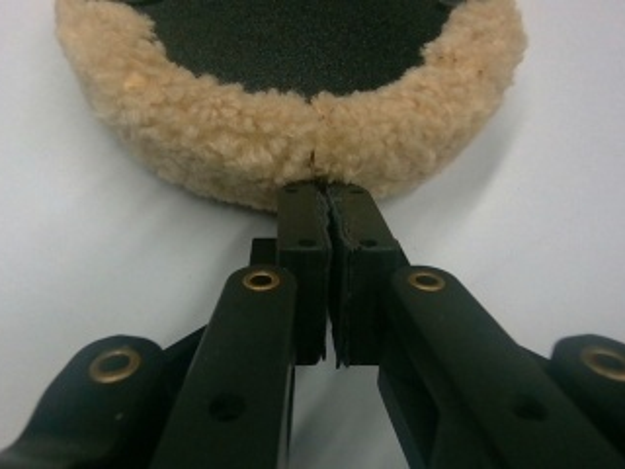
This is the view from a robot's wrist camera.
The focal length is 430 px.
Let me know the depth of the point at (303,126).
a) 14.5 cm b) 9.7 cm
b) 9.7 cm
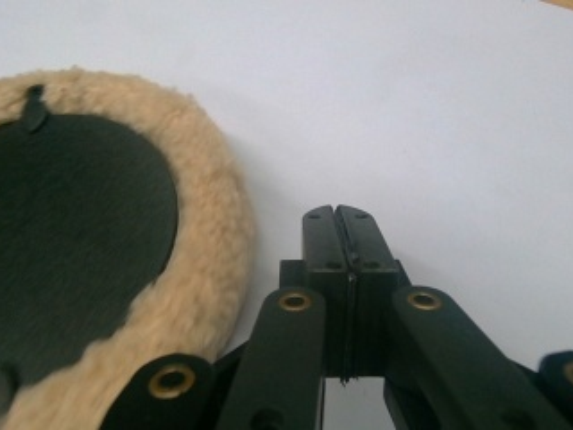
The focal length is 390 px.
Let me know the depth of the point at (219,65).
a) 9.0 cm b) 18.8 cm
b) 18.8 cm
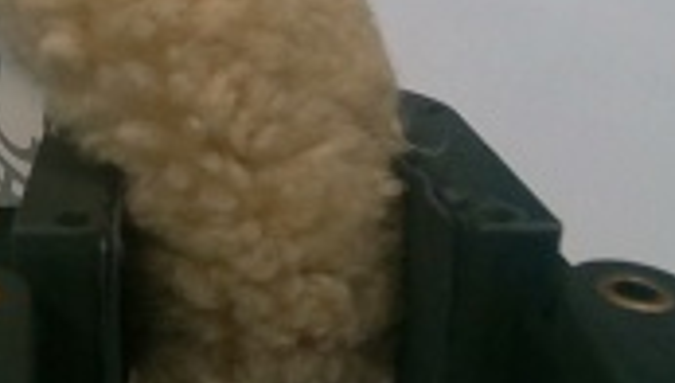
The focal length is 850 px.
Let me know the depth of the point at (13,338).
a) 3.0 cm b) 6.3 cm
b) 6.3 cm
